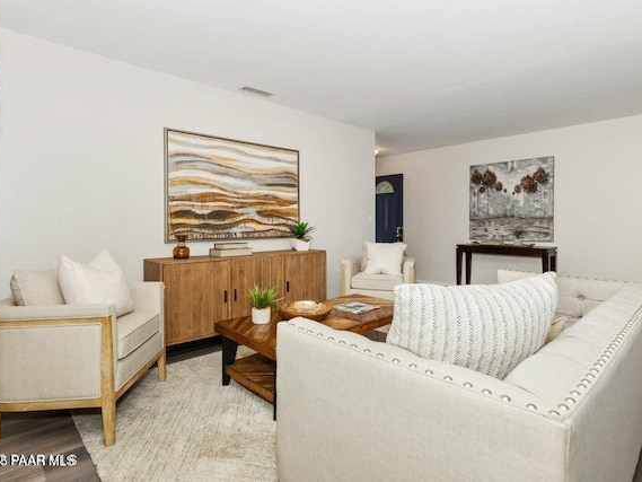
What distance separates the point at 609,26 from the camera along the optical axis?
2.50 metres

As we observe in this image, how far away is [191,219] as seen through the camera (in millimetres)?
3565

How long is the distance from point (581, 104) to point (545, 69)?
1.29 metres

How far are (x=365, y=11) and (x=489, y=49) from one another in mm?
1091

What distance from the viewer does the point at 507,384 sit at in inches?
32.6

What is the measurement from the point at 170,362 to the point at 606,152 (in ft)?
18.0

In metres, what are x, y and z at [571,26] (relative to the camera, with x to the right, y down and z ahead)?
(1.66, -1.42, 2.51)

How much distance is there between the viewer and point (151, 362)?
2431 mm

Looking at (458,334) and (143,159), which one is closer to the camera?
(458,334)

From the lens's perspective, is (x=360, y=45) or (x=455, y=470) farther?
(x=360, y=45)

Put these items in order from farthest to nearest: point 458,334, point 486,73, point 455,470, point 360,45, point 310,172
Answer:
point 310,172, point 486,73, point 360,45, point 458,334, point 455,470

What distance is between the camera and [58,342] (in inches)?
72.3

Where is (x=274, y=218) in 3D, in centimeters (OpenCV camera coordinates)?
(-51, -25, 420)

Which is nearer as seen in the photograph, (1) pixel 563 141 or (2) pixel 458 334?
(2) pixel 458 334

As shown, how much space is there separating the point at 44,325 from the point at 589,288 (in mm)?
2836

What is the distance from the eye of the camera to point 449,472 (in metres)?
0.84

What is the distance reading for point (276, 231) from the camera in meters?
4.23

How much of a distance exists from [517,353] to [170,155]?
320 cm

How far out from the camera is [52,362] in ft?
6.03

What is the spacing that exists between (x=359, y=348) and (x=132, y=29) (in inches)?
108

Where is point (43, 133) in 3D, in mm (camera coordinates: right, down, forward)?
(-1989, -768, 2759)

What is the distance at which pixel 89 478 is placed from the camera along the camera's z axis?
1621 mm

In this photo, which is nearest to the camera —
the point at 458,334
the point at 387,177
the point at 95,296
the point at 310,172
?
the point at 458,334
